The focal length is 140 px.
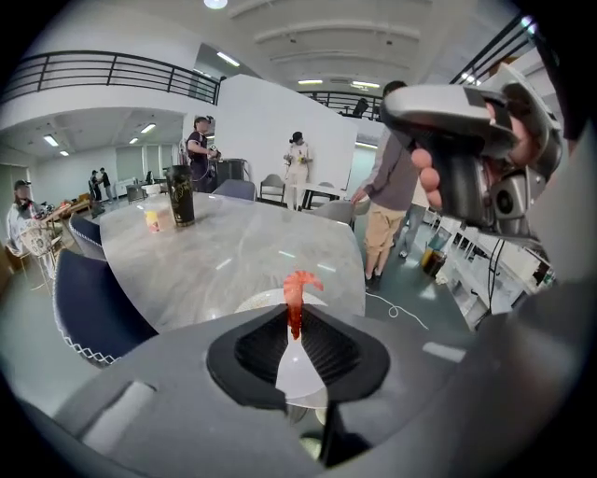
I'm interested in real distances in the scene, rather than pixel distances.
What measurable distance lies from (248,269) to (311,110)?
350.8 cm

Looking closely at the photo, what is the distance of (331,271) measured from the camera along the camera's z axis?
12.12 inches

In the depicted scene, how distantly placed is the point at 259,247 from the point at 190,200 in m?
0.289

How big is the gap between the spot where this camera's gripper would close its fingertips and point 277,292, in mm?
124

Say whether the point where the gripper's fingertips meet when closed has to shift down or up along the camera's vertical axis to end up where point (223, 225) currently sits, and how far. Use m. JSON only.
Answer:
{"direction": "up", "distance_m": 0.092}

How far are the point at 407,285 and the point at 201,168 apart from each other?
2733 millimetres

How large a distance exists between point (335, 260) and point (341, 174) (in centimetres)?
293.9

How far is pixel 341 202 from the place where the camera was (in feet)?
3.271

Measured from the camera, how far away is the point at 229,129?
3.024 metres

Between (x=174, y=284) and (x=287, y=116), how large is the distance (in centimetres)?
364.7

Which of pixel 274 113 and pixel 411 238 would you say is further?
pixel 274 113

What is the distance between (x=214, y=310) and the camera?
0.598 ft

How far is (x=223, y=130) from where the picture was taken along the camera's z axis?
3.087 metres

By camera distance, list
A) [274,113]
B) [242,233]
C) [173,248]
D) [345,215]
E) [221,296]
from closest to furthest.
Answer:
[221,296] < [173,248] < [242,233] < [345,215] < [274,113]

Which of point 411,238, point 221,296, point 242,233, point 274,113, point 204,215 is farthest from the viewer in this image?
point 274,113

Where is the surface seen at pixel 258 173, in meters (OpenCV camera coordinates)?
(-0.935, -1.592, 3.263)

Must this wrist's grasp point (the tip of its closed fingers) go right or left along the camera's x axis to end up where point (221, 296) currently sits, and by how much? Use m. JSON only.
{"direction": "left", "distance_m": 0.133}

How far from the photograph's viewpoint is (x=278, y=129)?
2733 mm

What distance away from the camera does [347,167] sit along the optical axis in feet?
8.846

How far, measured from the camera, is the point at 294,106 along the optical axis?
2.439 metres

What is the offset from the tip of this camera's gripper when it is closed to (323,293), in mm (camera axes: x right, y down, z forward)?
(41, 51, 136)

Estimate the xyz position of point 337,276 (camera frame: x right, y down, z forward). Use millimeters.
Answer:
(88, 86, 291)

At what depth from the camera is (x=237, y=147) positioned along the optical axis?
315.3 cm

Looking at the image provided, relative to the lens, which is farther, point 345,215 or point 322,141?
point 322,141

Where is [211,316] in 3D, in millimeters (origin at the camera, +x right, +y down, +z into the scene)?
(-126, 117, 173)

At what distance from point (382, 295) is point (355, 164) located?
4.482 m

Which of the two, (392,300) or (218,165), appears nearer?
(392,300)
